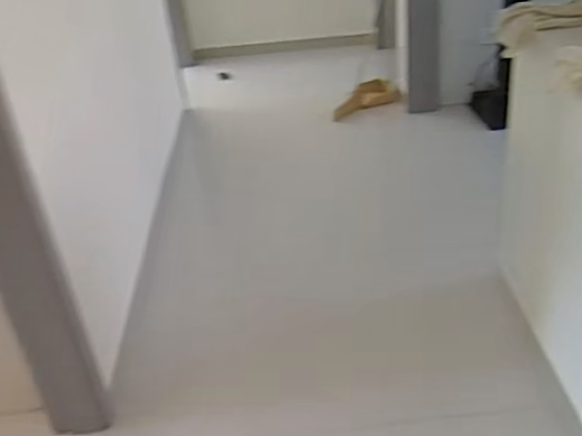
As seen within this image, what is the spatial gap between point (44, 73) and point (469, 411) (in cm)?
148.8

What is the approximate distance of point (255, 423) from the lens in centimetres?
199.4

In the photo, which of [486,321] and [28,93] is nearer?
[486,321]

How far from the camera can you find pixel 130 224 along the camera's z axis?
2.324 m

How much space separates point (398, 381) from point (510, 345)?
319mm

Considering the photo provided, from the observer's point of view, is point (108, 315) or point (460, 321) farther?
point (108, 315)

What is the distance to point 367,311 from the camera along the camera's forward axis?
188.1 centimetres

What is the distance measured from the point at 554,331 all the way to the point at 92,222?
1.403m

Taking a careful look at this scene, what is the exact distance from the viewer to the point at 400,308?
1.836m

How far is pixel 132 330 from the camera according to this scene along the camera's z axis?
2073 millimetres

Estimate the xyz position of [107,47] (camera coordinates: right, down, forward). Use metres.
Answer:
(-0.568, -0.531, 2.065)

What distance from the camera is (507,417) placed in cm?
160.4

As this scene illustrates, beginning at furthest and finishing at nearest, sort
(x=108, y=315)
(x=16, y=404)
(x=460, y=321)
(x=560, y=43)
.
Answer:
(x=108, y=315) → (x=16, y=404) → (x=460, y=321) → (x=560, y=43)

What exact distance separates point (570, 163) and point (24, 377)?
1.601m

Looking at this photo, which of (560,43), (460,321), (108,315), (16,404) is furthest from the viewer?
(108,315)

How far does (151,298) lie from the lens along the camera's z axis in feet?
6.874

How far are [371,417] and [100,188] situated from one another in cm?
109.3

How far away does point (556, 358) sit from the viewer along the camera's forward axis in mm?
1655

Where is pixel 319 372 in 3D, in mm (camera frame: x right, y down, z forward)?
(85, 454, 1937)

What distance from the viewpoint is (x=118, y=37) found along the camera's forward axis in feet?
6.910

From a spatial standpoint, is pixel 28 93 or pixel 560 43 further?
pixel 28 93

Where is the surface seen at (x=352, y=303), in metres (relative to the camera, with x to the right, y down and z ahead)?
(0.182, 0.248, 1.912)

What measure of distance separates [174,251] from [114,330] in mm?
330
